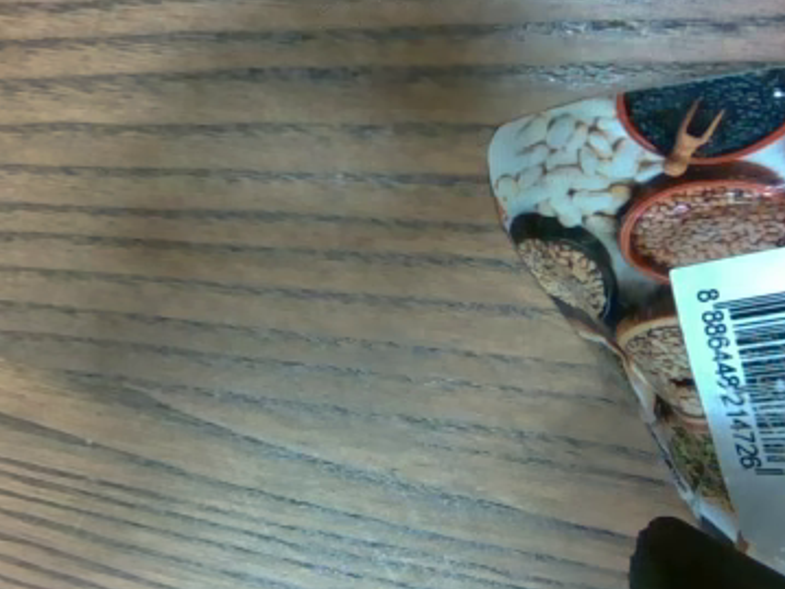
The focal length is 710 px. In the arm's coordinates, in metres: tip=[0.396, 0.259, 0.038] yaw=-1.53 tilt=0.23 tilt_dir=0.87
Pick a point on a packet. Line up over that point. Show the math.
Packet: pixel (751, 220)
Spot straight below the gripper: (334, 412)
Offset right in the image ≈ 0.057 m
Offset up in the image ≈ 0.044 m
Image right, in the arm's axes = (cos(yaw), sin(yaw)) = (cos(-1.53), sin(-1.53)) = (0.041, -0.999)
Image up, in the arm's axes = (-sin(yaw), cos(yaw)) = (0.999, 0.041)
Move = offset right * image right + offset up * image up = 0.057 * (0.041, -0.999) + 0.044 * (0.999, 0.041) = (0.046, -0.055) m
New position = tip + move = (0.396, 0.259) + (0.046, -0.055) = (0.442, 0.204) m
Distance to move = sqrt(0.046^2 + (-0.055)^2) = 0.072 m
Lined up already (within 0.02 m)? 0.072 >= 0.02, so no
